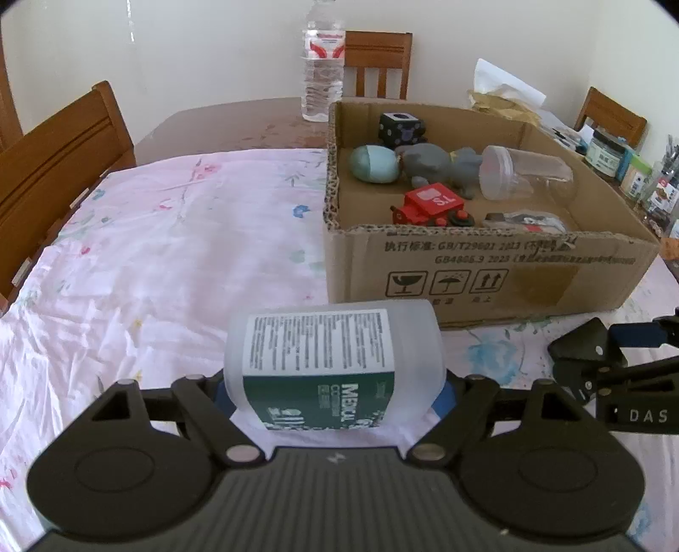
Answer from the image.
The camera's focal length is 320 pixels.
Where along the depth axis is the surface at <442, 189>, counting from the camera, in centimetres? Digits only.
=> 22
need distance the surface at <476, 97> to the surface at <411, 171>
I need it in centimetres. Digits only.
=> 34
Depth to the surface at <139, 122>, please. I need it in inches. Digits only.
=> 42
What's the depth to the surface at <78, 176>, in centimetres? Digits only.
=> 35
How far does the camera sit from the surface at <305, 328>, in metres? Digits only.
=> 0.11
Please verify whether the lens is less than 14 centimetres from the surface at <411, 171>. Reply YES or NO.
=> NO.
